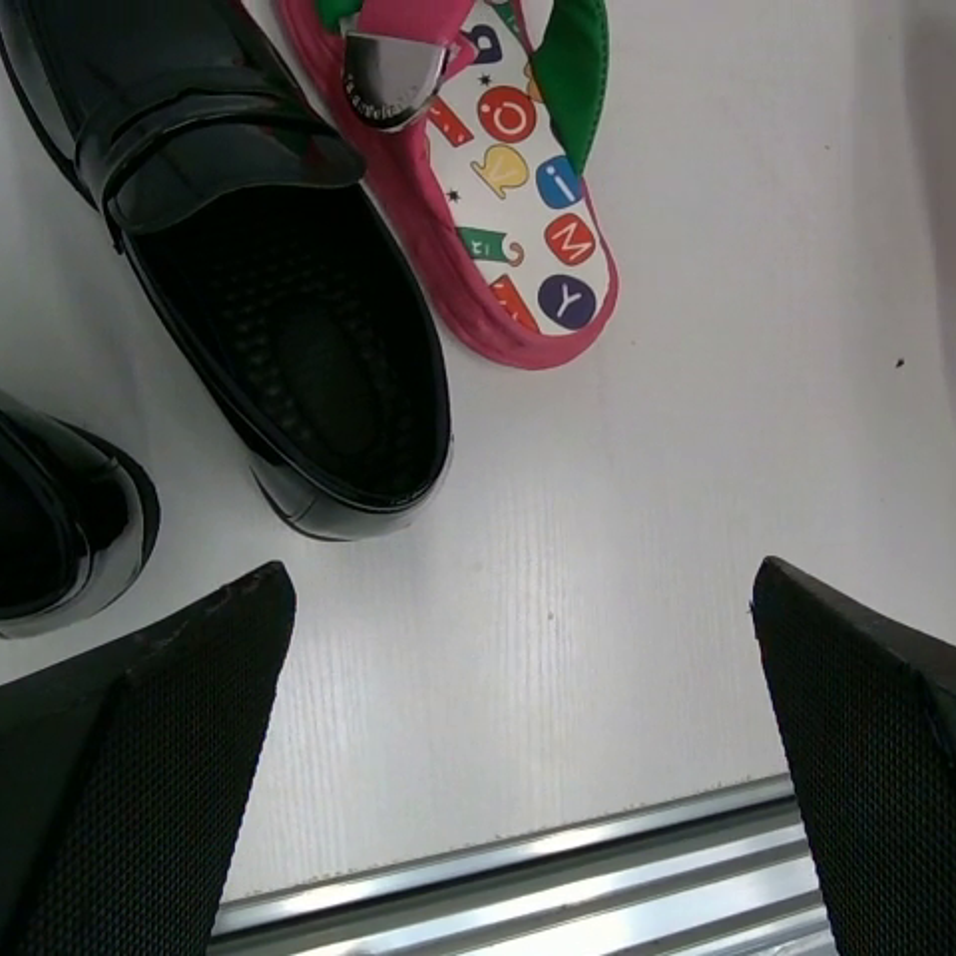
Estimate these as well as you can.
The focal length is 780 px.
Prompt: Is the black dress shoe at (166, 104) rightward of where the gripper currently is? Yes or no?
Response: No.

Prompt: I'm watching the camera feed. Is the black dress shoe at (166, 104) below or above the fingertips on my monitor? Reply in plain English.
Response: The black dress shoe at (166, 104) appears above the fingertips in the image.

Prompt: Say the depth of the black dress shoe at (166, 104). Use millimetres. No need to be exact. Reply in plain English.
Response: Somewhere near 250 mm.

